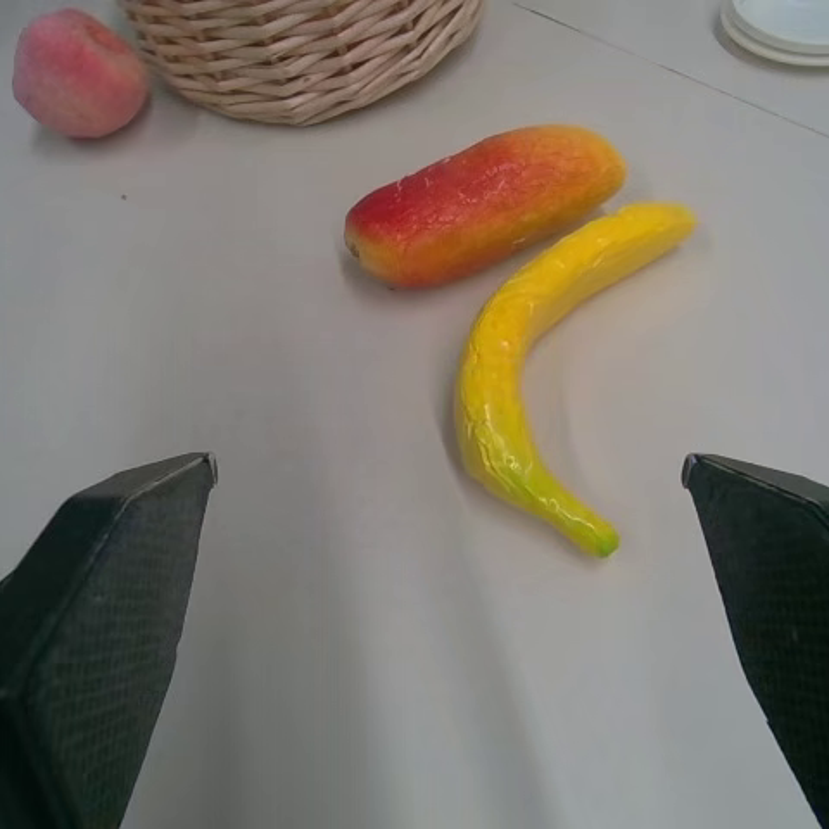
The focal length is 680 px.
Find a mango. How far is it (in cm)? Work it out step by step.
Position in the image: (486, 201)
Edge pixels: (360, 262), (610, 145)
Apparent span = sqrt((610 - 360)^2 + (262 - 145)^2) = 276 px
Physical span ≈ 10.9 cm
Depth = focal length * physical span / apparent span = 680 * 10.9 / 276 = 26.9 cm
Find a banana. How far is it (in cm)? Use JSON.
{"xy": [496, 368], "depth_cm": 22.2}
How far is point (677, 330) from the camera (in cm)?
25.4
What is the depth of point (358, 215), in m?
0.259
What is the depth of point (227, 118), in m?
0.348
